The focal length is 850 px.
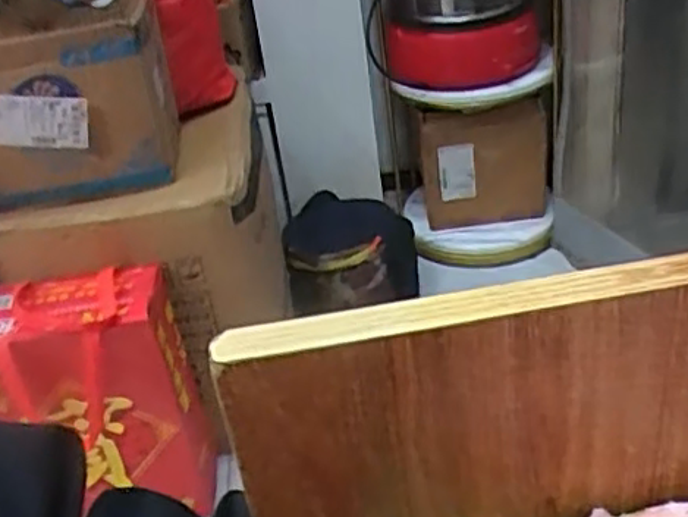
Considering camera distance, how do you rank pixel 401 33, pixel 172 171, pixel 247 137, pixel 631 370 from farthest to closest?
1. pixel 401 33
2. pixel 247 137
3. pixel 172 171
4. pixel 631 370

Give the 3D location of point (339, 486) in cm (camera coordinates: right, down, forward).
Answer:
(-0.1, 8.3, 31.5)

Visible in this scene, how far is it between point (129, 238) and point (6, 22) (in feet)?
1.46

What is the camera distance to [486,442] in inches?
12.19

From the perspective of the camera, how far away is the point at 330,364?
0.28 m

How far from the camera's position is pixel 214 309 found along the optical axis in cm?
136.9

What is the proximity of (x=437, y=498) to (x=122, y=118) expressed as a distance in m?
1.03

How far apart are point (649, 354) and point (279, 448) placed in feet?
0.44

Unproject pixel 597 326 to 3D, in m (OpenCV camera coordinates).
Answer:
(0.087, 0.023, 0.288)

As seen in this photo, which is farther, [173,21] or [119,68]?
[173,21]

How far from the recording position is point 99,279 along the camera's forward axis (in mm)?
1286

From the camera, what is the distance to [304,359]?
280 millimetres

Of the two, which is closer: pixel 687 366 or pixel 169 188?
pixel 687 366

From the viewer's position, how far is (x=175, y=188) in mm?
1347

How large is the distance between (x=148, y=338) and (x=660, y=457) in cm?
98.2

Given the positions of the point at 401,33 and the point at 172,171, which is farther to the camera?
the point at 401,33

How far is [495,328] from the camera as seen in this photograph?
282mm

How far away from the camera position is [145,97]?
1255 millimetres

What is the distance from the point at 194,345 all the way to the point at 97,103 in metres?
0.40

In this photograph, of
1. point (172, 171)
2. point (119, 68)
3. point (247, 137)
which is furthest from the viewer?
point (247, 137)

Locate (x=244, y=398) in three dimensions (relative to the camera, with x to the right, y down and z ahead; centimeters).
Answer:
(-3.3, 4.6, 28.9)

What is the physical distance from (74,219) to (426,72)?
85.8 centimetres

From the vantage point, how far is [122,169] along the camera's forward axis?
1277 millimetres
